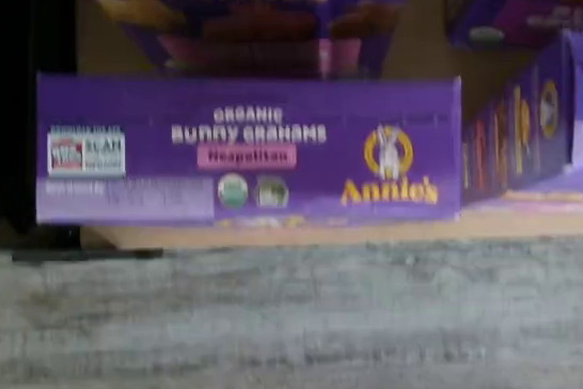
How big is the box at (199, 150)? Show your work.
Actual span ≈ 13.5 cm
Opposite edges: (38, 149), (458, 154)
Apparent span = √((458 − 38)² + (154 − 149)²) = 420 px
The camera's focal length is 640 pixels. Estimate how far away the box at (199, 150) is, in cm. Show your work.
Distance = focal length × actual span ÷ apparent span = 640 × 13.5 ÷ 420 = 20.6 cm
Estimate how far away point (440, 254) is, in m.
0.474
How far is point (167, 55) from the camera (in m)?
0.353
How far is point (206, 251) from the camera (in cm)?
48.0
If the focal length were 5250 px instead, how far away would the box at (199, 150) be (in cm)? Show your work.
Distance = focal length × actual span ÷ apparent span = 5250 × 13.5 ÷ 420 = 168.8 cm
